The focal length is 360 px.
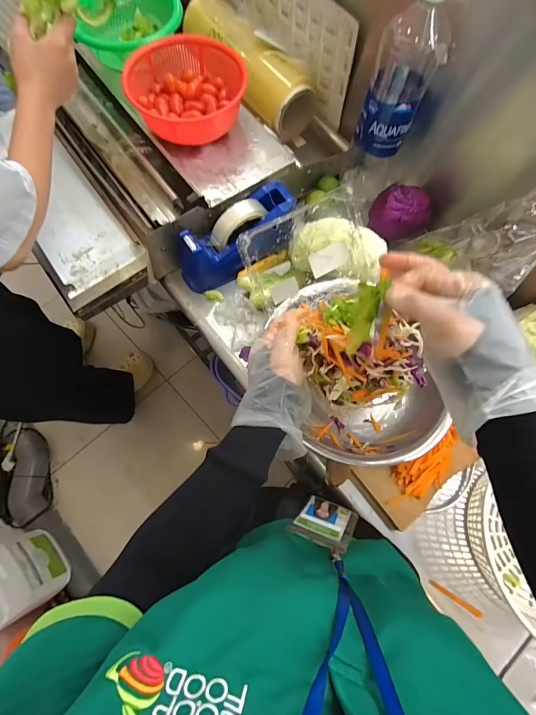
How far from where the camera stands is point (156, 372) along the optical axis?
4.673ft

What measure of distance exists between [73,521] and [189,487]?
1170 millimetres

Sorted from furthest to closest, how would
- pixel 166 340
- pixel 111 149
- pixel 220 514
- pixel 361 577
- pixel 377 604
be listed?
1. pixel 166 340
2. pixel 111 149
3. pixel 220 514
4. pixel 361 577
5. pixel 377 604

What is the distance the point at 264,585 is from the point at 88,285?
514mm

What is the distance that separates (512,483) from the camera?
1.028 feet

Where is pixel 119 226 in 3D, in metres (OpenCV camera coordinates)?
(-0.249, -0.220, 0.603)

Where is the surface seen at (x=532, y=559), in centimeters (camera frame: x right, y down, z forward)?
(22.8, 17.4, 31.0)

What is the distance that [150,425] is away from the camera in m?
1.40

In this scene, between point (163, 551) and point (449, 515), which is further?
point (449, 515)

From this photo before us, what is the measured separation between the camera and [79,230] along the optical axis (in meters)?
0.60

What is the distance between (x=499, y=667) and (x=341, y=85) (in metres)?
0.94

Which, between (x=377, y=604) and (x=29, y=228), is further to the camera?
(x=29, y=228)

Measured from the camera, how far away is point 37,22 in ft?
1.60

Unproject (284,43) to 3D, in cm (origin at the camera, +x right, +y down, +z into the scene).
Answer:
(3.3, -63.4, 72.5)

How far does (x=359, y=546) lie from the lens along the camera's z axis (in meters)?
0.38

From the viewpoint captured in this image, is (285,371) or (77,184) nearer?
(285,371)

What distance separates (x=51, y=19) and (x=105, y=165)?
0.590ft

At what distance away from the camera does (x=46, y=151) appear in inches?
20.20

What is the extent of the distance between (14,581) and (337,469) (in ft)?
3.25

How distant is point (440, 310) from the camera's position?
10.85 inches

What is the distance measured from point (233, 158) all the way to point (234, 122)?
69 mm

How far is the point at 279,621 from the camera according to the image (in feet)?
0.78

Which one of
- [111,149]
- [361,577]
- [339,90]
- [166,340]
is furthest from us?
[166,340]
